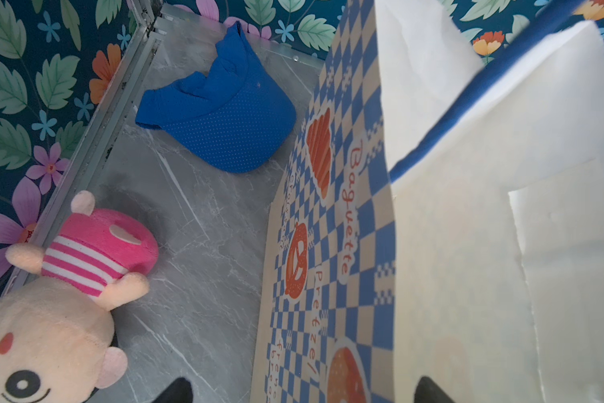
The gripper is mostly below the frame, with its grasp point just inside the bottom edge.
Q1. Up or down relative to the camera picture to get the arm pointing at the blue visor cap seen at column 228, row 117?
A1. up

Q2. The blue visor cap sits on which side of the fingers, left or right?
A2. left

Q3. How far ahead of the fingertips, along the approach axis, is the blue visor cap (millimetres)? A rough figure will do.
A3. 317

